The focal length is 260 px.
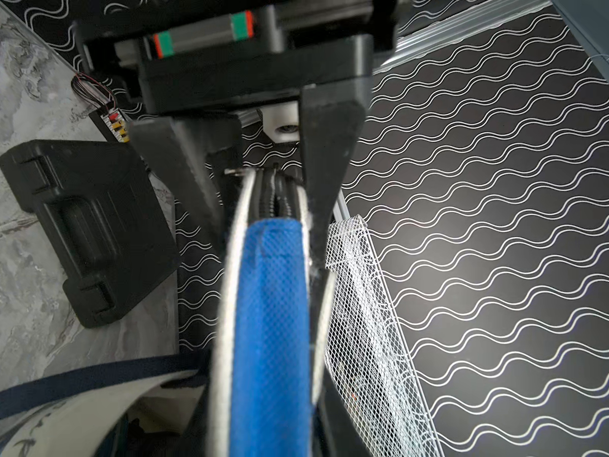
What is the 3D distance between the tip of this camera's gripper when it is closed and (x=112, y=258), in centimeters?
35.3

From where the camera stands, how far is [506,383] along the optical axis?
0.448 meters

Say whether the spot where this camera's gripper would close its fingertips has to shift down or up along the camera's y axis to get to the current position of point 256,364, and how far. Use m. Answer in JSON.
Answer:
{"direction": "up", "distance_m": 0.019}

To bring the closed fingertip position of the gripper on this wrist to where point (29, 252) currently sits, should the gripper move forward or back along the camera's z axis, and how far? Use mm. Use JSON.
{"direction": "forward", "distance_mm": 186}

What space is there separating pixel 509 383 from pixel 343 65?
0.557 metres

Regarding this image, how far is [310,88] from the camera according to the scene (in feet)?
0.277

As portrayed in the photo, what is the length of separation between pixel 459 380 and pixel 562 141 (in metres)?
0.469

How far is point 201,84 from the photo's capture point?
8.5 cm

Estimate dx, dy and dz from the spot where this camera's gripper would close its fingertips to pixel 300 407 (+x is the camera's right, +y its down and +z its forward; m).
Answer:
(0.008, -0.011, -0.035)

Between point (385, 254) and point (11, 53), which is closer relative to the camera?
point (11, 53)

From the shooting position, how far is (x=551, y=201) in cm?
52.1

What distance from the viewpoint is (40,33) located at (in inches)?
15.43

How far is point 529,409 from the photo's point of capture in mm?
434

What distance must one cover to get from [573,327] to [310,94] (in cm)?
59.8

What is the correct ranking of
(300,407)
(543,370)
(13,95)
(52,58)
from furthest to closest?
(543,370) → (52,58) → (13,95) → (300,407)

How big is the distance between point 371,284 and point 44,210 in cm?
52.8

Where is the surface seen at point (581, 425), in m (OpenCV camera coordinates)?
(0.401, 0.269, 0.422)

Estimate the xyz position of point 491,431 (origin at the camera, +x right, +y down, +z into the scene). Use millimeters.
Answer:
(288, 294, 433)

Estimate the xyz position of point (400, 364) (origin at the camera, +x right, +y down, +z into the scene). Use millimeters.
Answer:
(168, 224, 476)

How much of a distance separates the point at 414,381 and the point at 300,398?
1.609ft

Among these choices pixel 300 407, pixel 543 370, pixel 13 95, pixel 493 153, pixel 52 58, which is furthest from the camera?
pixel 493 153

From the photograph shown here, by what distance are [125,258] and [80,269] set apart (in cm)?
5.3

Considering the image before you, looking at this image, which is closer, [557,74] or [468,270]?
[468,270]

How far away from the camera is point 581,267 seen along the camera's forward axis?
1.587 feet

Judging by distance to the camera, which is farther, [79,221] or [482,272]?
[482,272]

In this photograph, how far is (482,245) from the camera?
51.8cm

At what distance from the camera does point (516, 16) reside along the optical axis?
63.8 cm
